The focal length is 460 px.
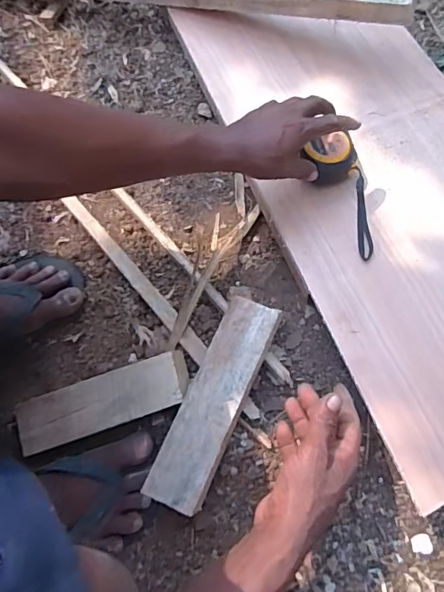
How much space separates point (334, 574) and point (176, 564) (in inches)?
6.54

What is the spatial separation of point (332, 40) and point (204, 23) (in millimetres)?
203

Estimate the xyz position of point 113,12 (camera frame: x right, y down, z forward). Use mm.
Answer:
(-190, -514, 792)

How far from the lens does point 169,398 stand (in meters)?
0.54

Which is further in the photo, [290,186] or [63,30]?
[63,30]

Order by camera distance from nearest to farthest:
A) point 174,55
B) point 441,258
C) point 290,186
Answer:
1. point 441,258
2. point 290,186
3. point 174,55

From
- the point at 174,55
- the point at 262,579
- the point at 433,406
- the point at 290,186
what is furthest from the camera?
the point at 174,55

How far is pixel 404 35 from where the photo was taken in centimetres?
62.1

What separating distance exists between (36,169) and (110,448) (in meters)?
0.34

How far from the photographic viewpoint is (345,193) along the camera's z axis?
1.823 ft

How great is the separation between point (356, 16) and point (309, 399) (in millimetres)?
502

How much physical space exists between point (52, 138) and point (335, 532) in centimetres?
48.2

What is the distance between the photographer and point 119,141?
373 millimetres

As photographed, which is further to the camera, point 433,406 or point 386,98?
point 386,98

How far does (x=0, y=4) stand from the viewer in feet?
2.74

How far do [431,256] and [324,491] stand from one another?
289 millimetres

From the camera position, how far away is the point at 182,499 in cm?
51.0

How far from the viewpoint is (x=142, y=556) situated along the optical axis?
56.9 centimetres

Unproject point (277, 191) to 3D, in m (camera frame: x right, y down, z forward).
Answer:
(0.074, -0.139, 0.573)

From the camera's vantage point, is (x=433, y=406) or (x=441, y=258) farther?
(x=441, y=258)

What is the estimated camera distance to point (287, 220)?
1.845ft

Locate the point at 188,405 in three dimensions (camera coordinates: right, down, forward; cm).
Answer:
(-2.7, 10.8, 53.0)

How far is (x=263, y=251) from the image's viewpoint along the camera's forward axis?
1.989 ft
